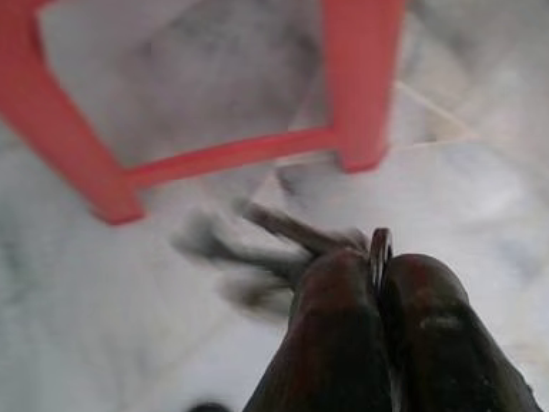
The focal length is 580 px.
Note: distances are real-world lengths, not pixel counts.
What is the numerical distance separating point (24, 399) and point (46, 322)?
0.09 m

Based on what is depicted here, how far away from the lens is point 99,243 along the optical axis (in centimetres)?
66.6

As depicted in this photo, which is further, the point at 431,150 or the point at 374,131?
the point at 431,150

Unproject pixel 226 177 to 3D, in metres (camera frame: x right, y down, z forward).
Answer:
(-0.054, -0.032, 0.671)

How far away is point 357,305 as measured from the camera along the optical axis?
0.07 meters

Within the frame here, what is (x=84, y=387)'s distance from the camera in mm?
641

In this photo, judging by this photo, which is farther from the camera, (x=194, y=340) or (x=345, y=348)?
(x=194, y=340)

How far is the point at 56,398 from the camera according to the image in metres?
0.64

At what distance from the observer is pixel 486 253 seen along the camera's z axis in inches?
25.33

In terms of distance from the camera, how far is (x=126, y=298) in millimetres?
654

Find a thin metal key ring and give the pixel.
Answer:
(380, 250)

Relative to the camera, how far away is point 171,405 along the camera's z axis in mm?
632

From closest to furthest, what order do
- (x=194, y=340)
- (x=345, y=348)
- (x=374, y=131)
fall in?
(x=345, y=348), (x=374, y=131), (x=194, y=340)

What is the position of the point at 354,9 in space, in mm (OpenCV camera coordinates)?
(47, -115, 341)

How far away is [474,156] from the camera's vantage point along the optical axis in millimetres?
664

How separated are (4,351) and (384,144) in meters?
0.47

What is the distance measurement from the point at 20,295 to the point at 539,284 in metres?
0.59

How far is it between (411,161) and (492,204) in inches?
4.26
